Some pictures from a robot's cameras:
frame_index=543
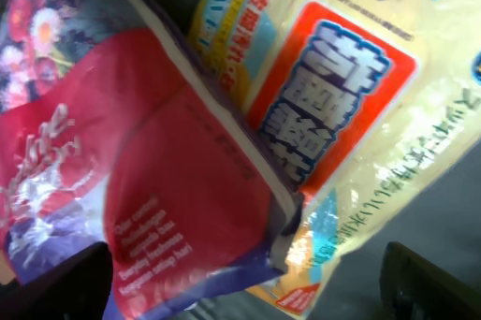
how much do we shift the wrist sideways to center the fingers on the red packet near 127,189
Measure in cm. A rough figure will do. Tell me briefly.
About 3 centimetres left, I think.
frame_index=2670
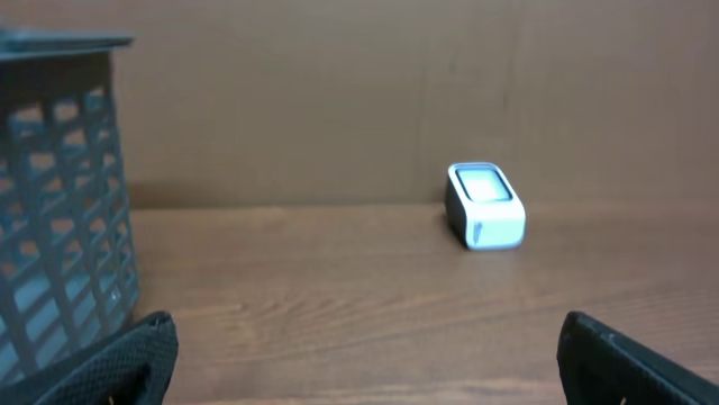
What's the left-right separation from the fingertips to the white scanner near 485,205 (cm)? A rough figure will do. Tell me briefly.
Should be 17 centimetres right.
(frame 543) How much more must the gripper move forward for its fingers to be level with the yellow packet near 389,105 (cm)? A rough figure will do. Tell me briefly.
3 centimetres from the fingertips.
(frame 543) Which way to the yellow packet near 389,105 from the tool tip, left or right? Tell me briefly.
right
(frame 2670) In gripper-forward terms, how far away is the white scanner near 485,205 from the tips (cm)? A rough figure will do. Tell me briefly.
Estimated 38 centimetres.
